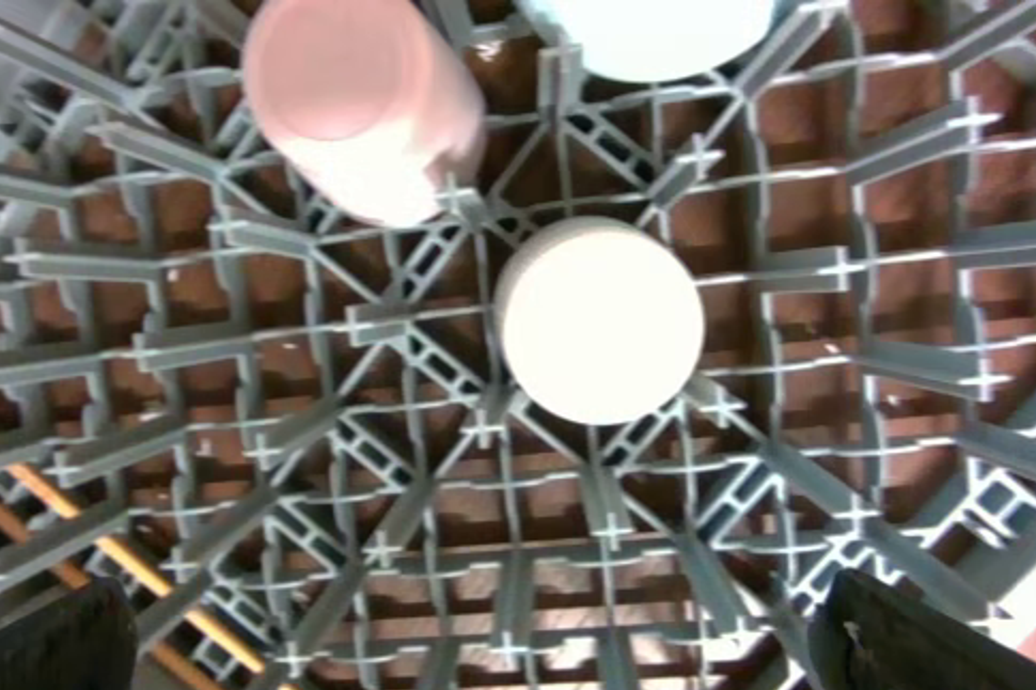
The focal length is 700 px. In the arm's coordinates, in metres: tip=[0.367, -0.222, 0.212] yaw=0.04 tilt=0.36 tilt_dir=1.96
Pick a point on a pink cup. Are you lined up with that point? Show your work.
Pink cup: pixel (357, 84)
Spot straight below the gripper: (527, 420)
Error right in the image ≈ -0.045 m
Error up in the image ≈ 0.108 m
Image right, in the arm's axes = (cos(yaw), sin(yaw)) = (cos(0.04), sin(0.04)) = (0.999, 0.040)
Image up, in the arm's axes = (-sin(yaw), cos(yaw)) = (-0.040, 0.999)
Move = error right * image right + error up * image up = -0.045 * (0.999, 0.040) + 0.108 * (-0.040, 0.999) = (-0.049, 0.106) m
Goal = tip + move = (0.367, -0.222) + (-0.049, 0.106) = (0.318, -0.116) m
Distance to move = sqrt((-0.049)^2 + 0.106^2) = 0.117 m
Lined up (within 0.02 m)? 0.117 >= 0.02, so no
